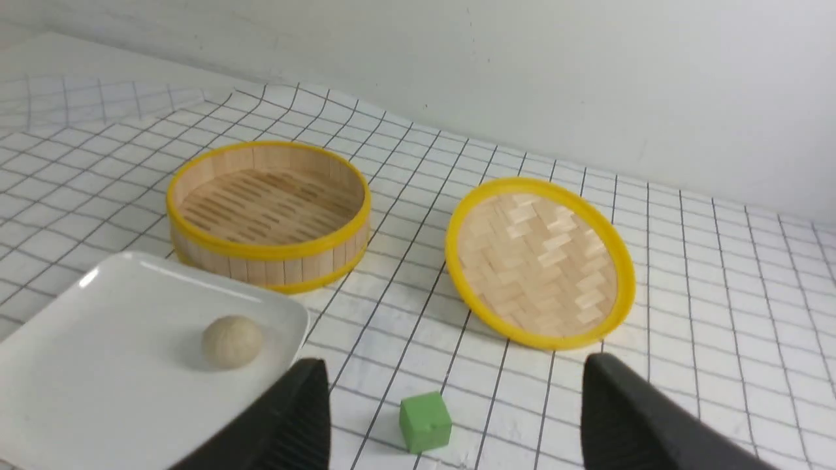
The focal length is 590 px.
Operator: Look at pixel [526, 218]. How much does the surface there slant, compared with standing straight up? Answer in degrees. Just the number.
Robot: 59
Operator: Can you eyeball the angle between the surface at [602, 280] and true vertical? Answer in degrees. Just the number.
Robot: 70
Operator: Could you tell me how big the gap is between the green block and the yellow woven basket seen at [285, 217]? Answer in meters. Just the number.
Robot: 0.19
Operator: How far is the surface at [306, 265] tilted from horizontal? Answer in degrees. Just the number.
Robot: 90
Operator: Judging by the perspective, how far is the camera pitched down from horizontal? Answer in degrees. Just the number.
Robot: 38
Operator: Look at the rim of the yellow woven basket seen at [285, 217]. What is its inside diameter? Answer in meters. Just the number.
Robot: 0.21
